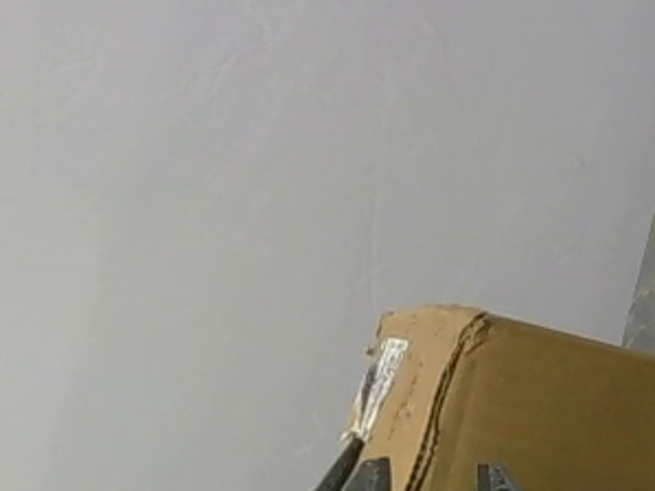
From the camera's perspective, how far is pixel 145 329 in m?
0.702

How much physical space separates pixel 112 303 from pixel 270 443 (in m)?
0.166

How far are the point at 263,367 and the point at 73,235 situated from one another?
180mm

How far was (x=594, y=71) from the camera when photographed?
2.405 ft

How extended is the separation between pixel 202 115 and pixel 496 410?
1.871 feet

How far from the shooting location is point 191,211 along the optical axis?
0.715 metres

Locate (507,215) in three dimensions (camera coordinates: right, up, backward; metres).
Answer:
(0.151, 0.025, -0.716)

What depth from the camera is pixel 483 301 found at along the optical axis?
0.706m

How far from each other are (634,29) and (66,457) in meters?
0.589

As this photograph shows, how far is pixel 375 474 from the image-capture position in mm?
131

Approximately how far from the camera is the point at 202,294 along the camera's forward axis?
2.317 feet

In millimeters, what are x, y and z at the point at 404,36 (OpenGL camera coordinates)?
(66, 172, -736)

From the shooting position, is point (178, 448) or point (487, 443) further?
point (178, 448)

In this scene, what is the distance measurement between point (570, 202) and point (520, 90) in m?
0.103

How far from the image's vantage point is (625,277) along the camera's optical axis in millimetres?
709

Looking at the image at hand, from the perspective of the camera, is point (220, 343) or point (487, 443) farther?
point (220, 343)

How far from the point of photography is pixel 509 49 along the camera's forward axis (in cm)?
73.5

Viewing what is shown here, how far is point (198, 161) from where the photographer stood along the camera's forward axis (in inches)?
28.38

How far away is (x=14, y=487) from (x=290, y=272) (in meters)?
0.271

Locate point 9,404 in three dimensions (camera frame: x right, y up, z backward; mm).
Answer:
(-245, -125, -693)

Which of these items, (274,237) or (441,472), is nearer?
(441,472)
